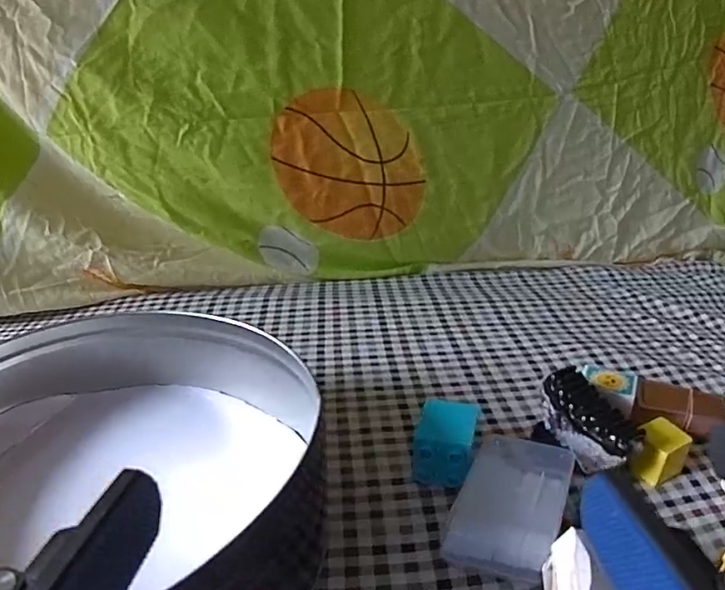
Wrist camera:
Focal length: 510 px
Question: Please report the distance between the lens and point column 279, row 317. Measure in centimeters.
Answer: Approximately 47.6 centimeters

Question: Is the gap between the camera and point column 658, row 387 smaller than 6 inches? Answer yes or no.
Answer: No

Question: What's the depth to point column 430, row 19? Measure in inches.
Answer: Approximately 17.7 inches

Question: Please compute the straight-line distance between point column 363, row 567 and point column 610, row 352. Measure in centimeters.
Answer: Approximately 28.5 centimeters

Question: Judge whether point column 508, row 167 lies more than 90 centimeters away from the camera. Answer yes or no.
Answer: No

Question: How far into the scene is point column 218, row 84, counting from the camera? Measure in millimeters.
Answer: Approximately 440 millimeters

